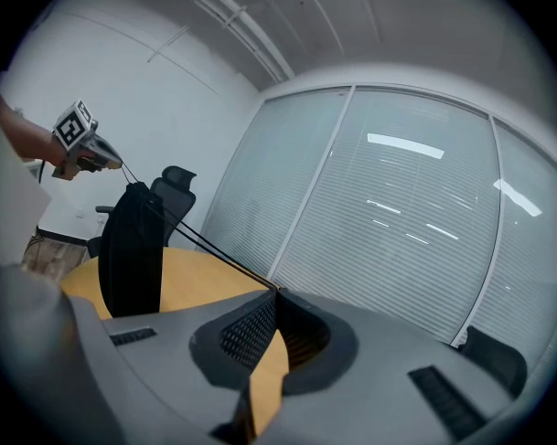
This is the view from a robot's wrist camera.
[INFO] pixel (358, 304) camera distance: 553 millimetres
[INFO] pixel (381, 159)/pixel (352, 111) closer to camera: pixel (381, 159)
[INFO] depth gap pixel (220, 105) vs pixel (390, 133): 591 millimetres
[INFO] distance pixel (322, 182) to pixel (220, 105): 1435 millimetres
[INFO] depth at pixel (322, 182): 796 millimetres
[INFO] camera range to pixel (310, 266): 738 millimetres
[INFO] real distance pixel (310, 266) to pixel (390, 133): 917 millimetres
